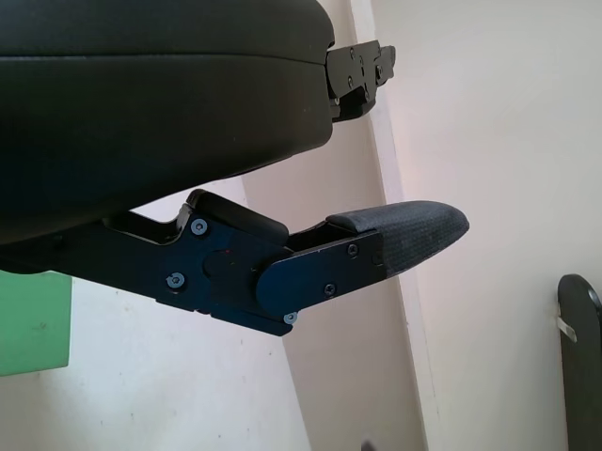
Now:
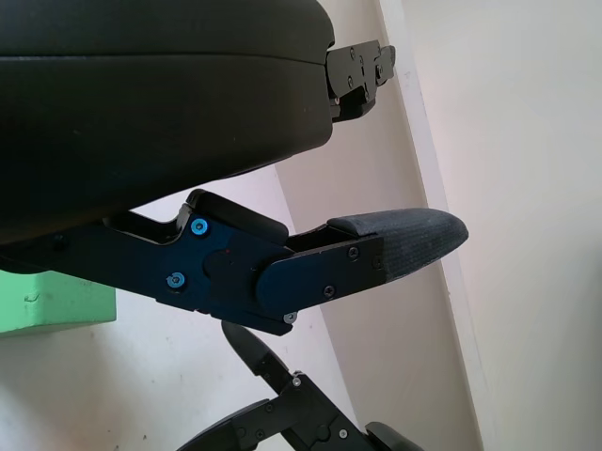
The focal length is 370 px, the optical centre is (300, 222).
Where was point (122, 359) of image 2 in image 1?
[70, 400]
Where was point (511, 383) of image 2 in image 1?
[461, 413]
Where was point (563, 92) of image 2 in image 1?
[516, 140]
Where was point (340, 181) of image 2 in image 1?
[307, 210]
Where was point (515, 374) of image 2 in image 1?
[466, 404]
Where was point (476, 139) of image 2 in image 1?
[437, 177]
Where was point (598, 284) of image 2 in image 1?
[542, 319]
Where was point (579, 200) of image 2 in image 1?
[527, 240]
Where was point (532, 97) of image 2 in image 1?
[489, 142]
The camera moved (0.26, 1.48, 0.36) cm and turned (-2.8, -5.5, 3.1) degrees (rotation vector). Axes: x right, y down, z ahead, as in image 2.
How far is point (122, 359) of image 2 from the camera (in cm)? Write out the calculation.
Match in image 1: (70, 400)
Lens distortion: small
Without the rotation = (70, 400) rotated by (2.8, 5.5, -3.1) degrees = (129, 380)
Parallax in y = 380 − 359 = 21 px
Pixels from centre = 380 − 222 = 158 px
Depth = (focal length × move down − pixels from centre × move ahead) ÷ parallax = (370 × 1.48 − 158 × 0.36) ÷ 21 = (547.6 − 56.88) ÷ 21 = 490.72 ÷ 21 = 23.4 cm
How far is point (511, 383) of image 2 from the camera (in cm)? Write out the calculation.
Match in image 1: (461, 413)
Lens distortion: small
Without the rotation = (461, 413) rotated by (2.8, 5.5, -3.1) degrees = (511, 389)
Parallax in y = 389 − 383 = 6 px, too small to triangulate
Depth by eye ≈ 79.4 cm
